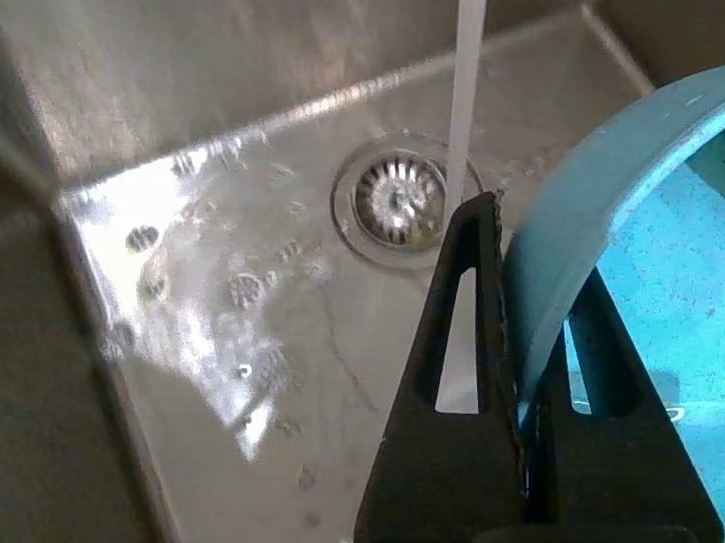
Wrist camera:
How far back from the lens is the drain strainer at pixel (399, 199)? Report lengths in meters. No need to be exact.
I'd estimate 0.48 meters.
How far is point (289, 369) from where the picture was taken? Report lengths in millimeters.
Approximately 432 millimeters.
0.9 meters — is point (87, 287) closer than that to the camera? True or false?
True
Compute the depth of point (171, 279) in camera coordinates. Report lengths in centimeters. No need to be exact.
Depth: 46 centimeters.
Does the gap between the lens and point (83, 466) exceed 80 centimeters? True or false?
False
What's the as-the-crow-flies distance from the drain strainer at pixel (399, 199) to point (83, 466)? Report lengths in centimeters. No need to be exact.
26 centimeters or so.
